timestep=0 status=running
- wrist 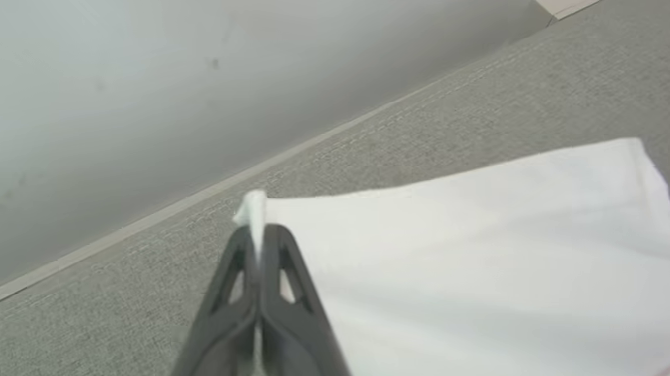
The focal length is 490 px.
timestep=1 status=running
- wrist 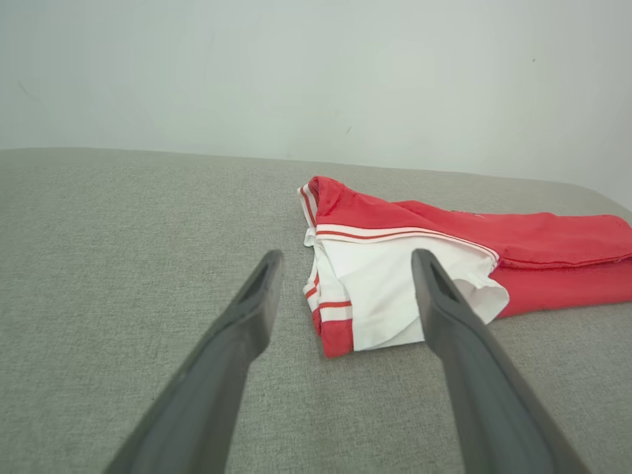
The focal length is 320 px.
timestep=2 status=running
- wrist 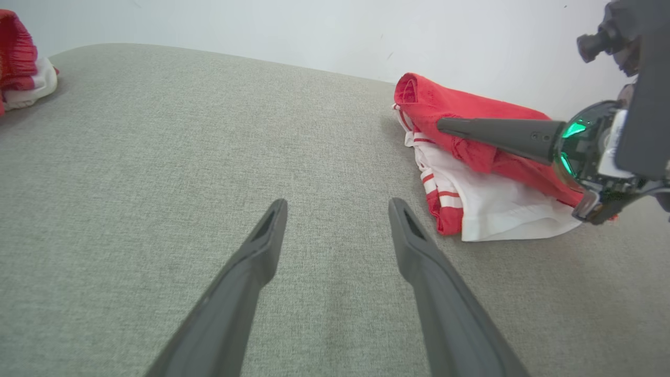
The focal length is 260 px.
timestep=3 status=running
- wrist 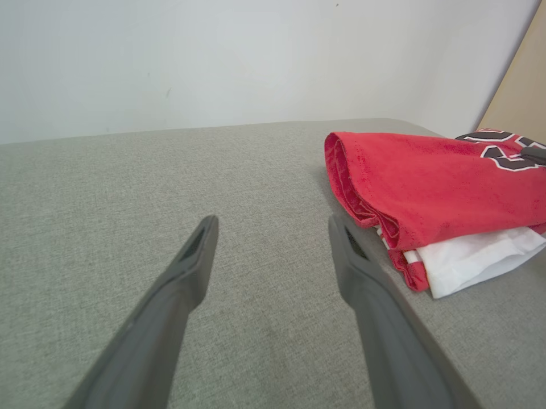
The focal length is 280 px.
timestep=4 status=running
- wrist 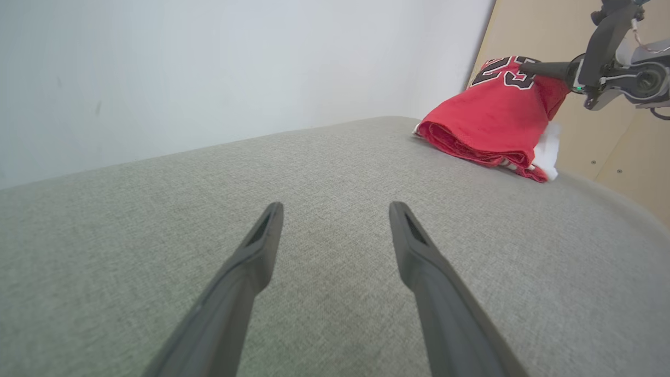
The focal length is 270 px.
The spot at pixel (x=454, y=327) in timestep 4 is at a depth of six centimetres.
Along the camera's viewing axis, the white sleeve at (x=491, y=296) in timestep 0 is twenty centimetres out.
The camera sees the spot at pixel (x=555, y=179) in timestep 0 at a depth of twenty-two centimetres.
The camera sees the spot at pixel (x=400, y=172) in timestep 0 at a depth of twenty-four centimetres.
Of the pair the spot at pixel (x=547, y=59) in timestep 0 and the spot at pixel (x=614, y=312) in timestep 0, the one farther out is the spot at pixel (x=547, y=59) in timestep 0.
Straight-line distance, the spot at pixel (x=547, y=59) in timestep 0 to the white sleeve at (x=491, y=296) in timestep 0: sixteen centimetres.
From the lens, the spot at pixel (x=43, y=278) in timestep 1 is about twenty-three centimetres away.
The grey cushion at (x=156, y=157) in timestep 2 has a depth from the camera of nineteen centimetres.
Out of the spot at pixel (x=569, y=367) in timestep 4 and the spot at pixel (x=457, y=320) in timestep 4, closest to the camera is the spot at pixel (x=457, y=320) in timestep 4.
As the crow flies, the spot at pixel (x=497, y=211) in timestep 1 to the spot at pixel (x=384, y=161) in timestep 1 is thirty-one centimetres.
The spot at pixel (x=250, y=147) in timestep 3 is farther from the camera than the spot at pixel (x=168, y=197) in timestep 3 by eleven centimetres.
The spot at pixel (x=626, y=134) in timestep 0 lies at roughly twenty-seven centimetres from the camera.
